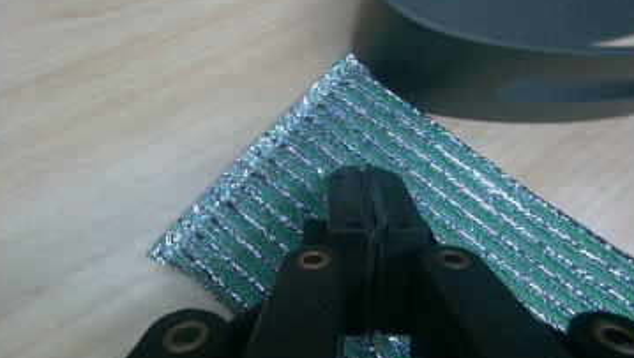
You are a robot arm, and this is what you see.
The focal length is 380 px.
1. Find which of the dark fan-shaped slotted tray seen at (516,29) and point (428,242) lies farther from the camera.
dark fan-shaped slotted tray seen at (516,29)
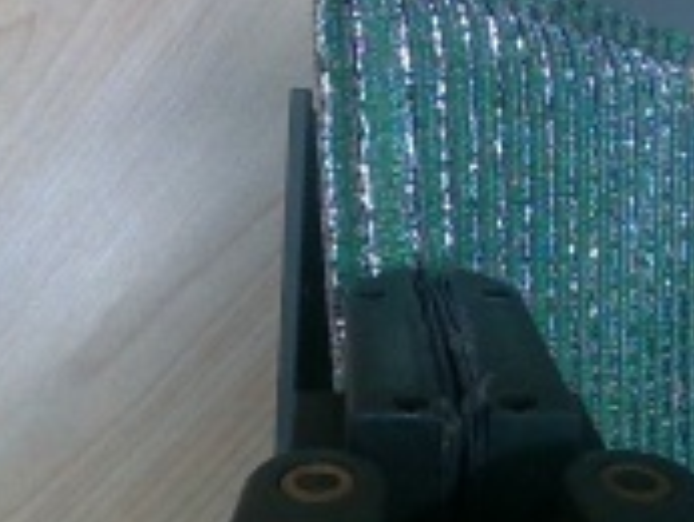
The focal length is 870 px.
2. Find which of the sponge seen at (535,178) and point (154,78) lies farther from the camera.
point (154,78)
